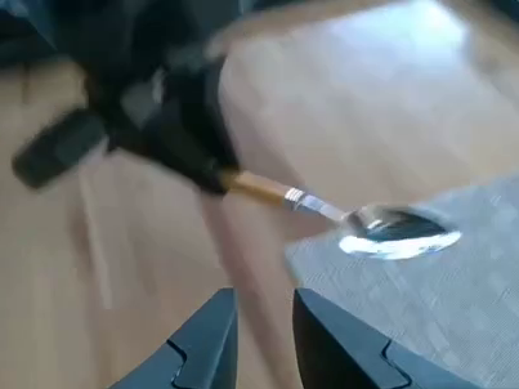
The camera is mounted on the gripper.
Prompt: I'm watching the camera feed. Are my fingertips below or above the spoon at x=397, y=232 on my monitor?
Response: Below.

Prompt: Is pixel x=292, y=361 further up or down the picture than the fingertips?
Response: Down.

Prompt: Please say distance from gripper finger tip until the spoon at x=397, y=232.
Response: 0.231 m.

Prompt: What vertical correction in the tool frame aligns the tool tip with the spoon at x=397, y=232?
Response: 0.052 m down.

